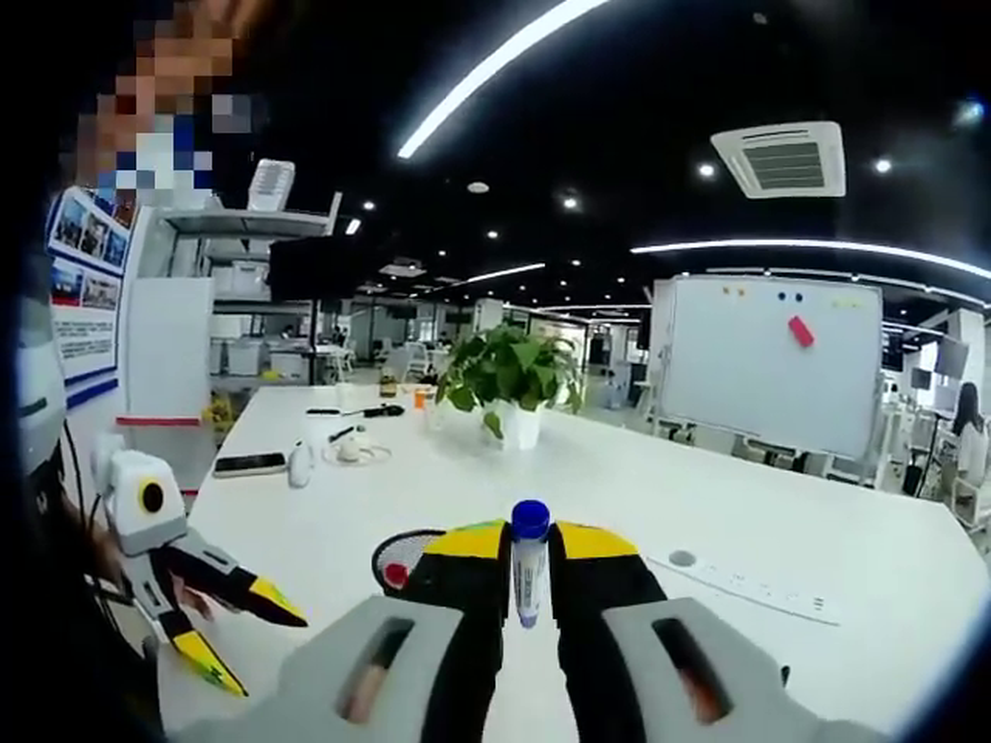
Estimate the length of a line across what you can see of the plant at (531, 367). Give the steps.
Actual span ~ 31.5 cm
Edge pixels: (449, 367), (576, 367)
Span in pixels = 576 - 449 = 127 px
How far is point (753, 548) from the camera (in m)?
0.348
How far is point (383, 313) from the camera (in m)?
4.771
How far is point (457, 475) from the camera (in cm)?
61.9
